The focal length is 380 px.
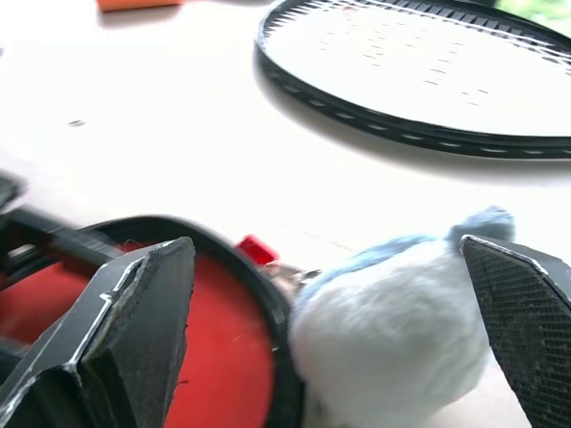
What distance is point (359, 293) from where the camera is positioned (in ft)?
0.357

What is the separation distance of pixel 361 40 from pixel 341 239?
0.247 m

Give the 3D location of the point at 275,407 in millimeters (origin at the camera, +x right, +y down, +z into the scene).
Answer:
(-4, 68, 133)

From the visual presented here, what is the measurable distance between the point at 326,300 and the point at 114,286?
66mm

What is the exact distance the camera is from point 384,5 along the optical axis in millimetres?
414

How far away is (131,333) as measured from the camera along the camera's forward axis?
0.205 ft

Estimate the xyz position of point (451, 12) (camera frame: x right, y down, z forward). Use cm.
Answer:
(17.9, -21.7, 40.3)

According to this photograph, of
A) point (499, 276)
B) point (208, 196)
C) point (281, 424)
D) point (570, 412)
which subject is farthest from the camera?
point (208, 196)

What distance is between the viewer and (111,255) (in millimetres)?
152

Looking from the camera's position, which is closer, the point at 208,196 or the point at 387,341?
the point at 387,341

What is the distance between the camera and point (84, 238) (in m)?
0.154

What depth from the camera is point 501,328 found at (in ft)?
0.270

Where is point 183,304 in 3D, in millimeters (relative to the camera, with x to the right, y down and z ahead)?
(-25, 22, 91)

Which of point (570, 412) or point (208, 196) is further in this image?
point (208, 196)

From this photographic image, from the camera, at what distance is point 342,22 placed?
0.387 meters

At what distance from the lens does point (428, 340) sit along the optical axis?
0.327ft

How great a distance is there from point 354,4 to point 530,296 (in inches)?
16.73

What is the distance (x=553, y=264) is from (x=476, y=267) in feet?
0.071

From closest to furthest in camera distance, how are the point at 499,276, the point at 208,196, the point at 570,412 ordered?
the point at 570,412
the point at 499,276
the point at 208,196

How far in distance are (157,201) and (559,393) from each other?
0.192m

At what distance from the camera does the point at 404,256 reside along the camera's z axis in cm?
10.8

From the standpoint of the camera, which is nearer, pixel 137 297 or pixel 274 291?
pixel 137 297

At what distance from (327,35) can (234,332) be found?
315 millimetres
